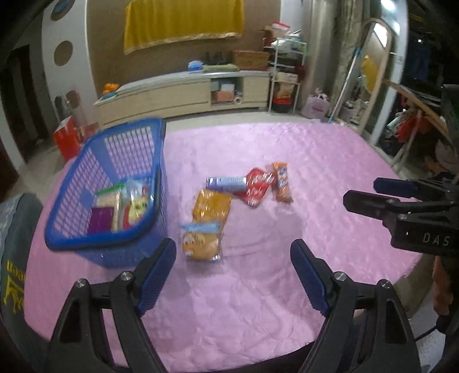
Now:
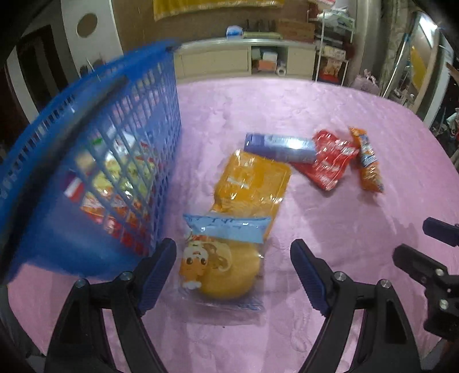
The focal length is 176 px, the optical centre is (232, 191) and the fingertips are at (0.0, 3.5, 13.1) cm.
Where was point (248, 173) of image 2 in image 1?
[209, 201]
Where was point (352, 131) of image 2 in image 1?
[274, 166]
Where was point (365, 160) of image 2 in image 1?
[280, 184]
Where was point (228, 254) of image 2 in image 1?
[203, 239]
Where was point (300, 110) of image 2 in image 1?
[243, 152]
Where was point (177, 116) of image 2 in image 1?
[164, 169]
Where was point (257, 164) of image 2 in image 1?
[213, 196]
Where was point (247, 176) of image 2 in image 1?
[208, 203]
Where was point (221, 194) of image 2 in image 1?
[195, 213]
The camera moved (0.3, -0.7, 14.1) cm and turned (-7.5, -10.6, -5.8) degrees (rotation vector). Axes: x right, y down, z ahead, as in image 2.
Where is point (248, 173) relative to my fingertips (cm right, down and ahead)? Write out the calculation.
In image 1: (209, 201)
Lens distortion: small
Without the rotation = (209, 201) rotated by (7.5, 10.6, 5.8) degrees = (242, 177)
Shift in x = 242 − 248 = -6 px, too small to triangulate
Depth ≈ 15.2 cm
Right of the camera = (x − centre x) × depth ÷ focal length = (248 − 232) × 15.2 ÷ 176 = 1.4 cm
Down from the camera = (y − centre y) × depth ÷ focal length = (173 − 191) × 15.2 ÷ 176 = -1.6 cm
From the fingertips = (right, down, depth) − fingertips = (1.4, -1.6, 15.2) − (0.0, 3.5, 13.1) = (1.4, -5.1, 2.1) cm
Between the fingers? no
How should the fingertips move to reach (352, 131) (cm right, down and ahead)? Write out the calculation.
In image 1: (274, 166)
Lens distortion: too large to triangulate
Depth ≈ 17.8 cm
Right of the camera ≈ 15.6 cm
Down from the camera ≈ -7.8 cm
From the fingertips = (right, down, depth) − fingertips = (15.6, -7.8, 17.8) − (0.0, 3.5, 13.1) = (15.6, -11.3, 4.7) cm
Between the fingers? no
